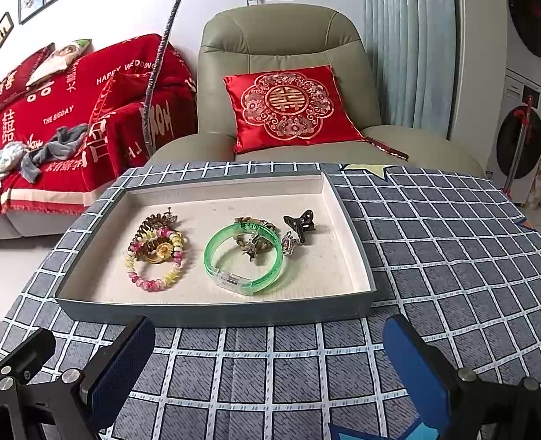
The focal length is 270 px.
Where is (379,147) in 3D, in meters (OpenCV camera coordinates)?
(0.322, -0.220, 0.741)

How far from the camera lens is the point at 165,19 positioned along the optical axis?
1230 mm

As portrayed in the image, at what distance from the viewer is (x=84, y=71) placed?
1156mm

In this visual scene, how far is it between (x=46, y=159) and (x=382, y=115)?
1612 mm

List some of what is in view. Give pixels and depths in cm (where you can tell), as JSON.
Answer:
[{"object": "grey tray", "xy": [214, 316], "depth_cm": 19.5}, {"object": "green bangle", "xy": [247, 259]}, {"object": "table", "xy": [473, 248], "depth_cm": 26.8}, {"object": "brown coil hair tie", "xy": [150, 228]}]

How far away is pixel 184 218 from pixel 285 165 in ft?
0.671

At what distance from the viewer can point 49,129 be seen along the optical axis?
1.244 metres

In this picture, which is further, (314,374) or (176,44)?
(176,44)

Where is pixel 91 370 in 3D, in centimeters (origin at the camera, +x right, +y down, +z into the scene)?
(-5.7, 4.6, 6.1)

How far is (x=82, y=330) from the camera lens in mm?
200

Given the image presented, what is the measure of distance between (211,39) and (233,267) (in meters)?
1.108

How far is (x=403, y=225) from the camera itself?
1.023ft

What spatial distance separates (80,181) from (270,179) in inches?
34.57

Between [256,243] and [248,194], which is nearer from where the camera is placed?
[256,243]

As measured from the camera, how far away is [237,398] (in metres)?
0.158

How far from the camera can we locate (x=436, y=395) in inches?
2.24

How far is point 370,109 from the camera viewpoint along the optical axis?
1036mm

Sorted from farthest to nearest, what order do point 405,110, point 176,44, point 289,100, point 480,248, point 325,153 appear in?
point 176,44 > point 405,110 > point 289,100 > point 325,153 > point 480,248
